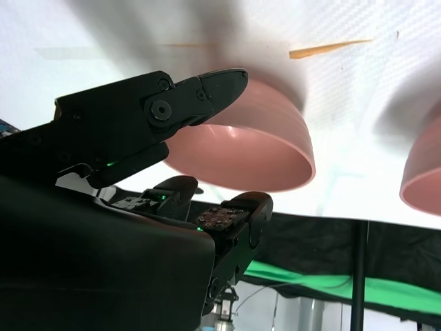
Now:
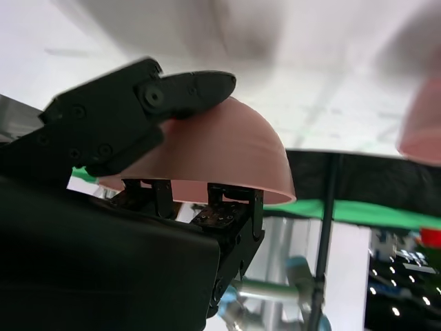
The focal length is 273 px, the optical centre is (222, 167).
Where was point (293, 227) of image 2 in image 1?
[322, 313]
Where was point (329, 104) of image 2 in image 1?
[345, 168]
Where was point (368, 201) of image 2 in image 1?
[402, 279]
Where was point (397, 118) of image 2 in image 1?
hidden
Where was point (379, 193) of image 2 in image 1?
[413, 271]
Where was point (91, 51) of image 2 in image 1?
hidden
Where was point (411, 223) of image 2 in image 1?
out of view
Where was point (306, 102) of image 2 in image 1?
[325, 166]
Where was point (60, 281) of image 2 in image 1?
on the gripper
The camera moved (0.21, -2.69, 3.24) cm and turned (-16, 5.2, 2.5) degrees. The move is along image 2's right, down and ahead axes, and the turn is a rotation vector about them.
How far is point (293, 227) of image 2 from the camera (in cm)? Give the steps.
Same point in image 1: (322, 313)
Lens distortion: small
Corrected for the turn = (322, 313) rotated by (16, -5.2, -2.5) degrees = (291, 220)
Disparity in y = 220 - 227 = -7 px, too small to triangulate
Depth ≈ 159.8 cm
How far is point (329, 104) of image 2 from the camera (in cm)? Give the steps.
Same point in image 1: (345, 168)
Lens distortion: small
Corrected for the turn = (345, 168) rotated by (16, -5.2, -2.5) degrees = (319, 86)
Disparity in y = 86 - 104 = -18 px
Pixels from centre = 86 - 167 = -81 px
Depth = (focal length × move down - pixels from centre × move ahead) / disparity = (273 × (-2.69) - (-81) × 3.24) / (-18) = (-734.37 - (-262.44)) / (-18) = -471.93 / (-18) = 26.2 cm
